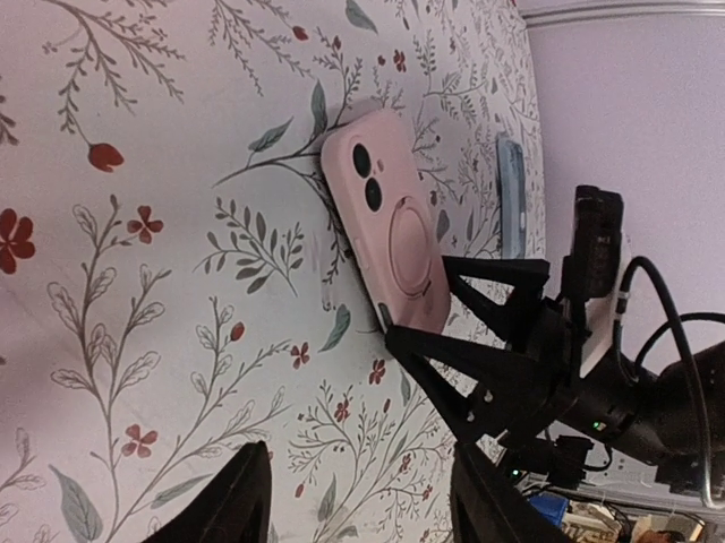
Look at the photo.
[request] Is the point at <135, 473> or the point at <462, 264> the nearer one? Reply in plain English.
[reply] Weighing the point at <135, 473> against the point at <462, 264> for camera distance, the nearer is the point at <135, 473>.
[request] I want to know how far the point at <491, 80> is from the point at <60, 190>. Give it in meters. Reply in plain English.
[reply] The 3D distance between the point at <491, 80> and the point at <60, 190> comes to 0.420 meters.
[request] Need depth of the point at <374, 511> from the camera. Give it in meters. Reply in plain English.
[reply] The point at <374, 511> lies at roughly 0.235 meters from the camera.
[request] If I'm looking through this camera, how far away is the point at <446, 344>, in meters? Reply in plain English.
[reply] The point at <446, 344> is at a depth of 0.189 meters.
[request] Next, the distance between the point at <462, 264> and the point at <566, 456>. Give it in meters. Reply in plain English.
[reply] A straight line from the point at <462, 264> to the point at <566, 456> would be 0.465 meters long.
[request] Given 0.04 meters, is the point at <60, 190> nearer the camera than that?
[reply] No.
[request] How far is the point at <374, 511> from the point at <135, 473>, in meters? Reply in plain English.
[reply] The distance separating the point at <374, 511> and the point at <135, 473> is roughly 0.185 meters.
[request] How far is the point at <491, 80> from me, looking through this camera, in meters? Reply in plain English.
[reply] Along the camera's viewing axis, the point at <491, 80> is 0.382 meters out.
